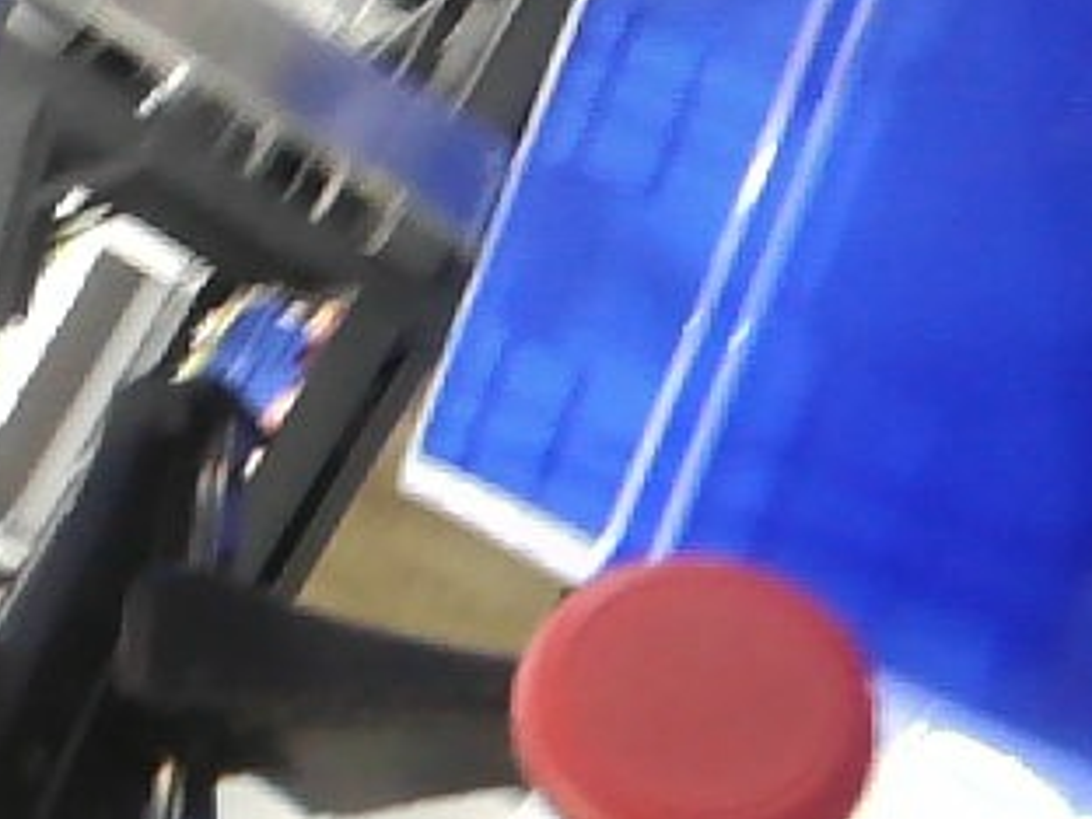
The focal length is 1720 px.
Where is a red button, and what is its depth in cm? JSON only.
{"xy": [694, 708], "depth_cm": 17.7}
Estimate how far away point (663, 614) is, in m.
0.183
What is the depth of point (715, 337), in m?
0.645
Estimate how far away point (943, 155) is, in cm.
59.9
